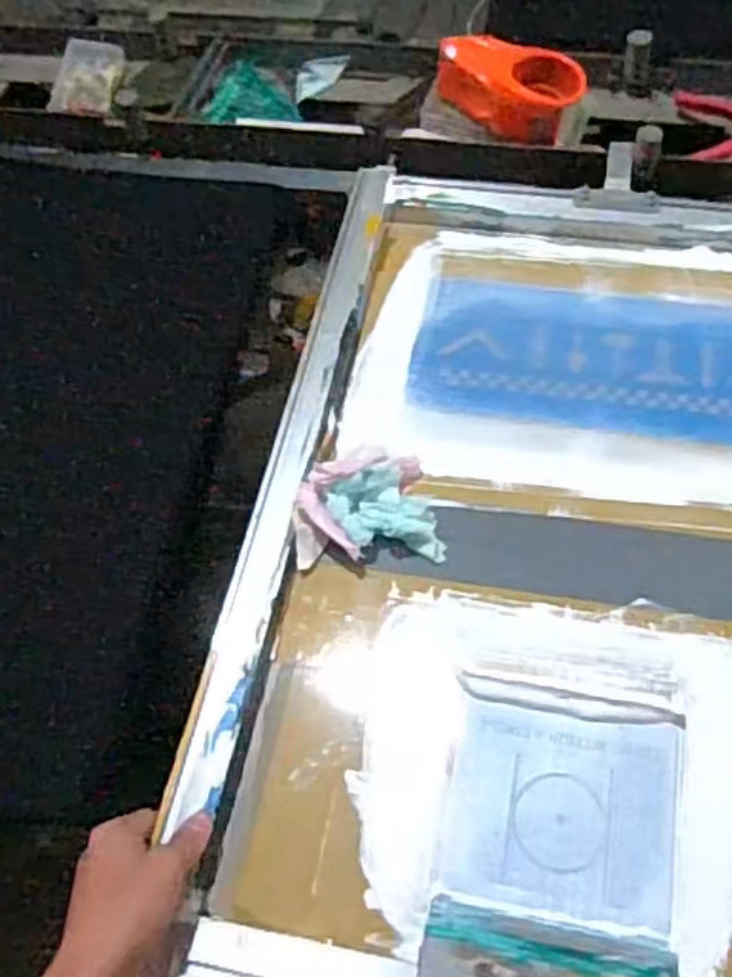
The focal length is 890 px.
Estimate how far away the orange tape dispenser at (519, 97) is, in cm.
93.6
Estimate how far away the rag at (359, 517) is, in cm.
72.4
